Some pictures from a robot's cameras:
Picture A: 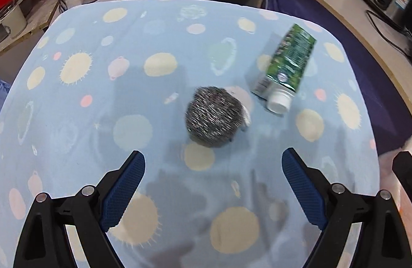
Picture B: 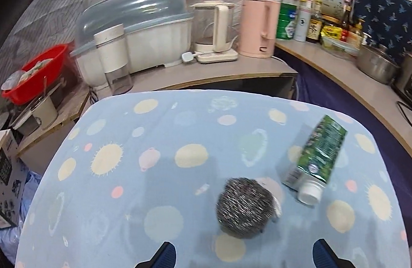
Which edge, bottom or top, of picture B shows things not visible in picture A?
Top
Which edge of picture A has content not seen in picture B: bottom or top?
Bottom
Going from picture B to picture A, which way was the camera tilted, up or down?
Down
